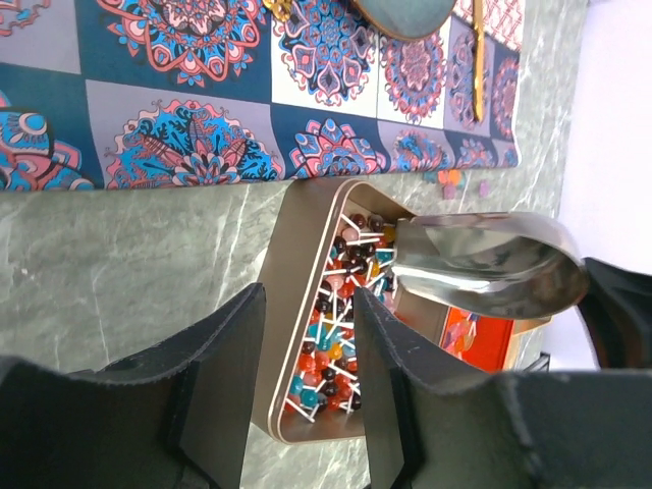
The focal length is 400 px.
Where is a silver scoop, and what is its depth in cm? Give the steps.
Pixel: (512, 265)
Endpoints: (393, 265), (583, 265)
Span in the image = 583 - 393 = 190 px
Real span ≈ 14.8 cm
Distance = focal length · real span / span in the image = 400 · 14.8 / 190 = 31.2 cm
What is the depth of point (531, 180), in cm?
65.1
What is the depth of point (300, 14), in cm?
28.4
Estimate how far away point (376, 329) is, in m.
0.100
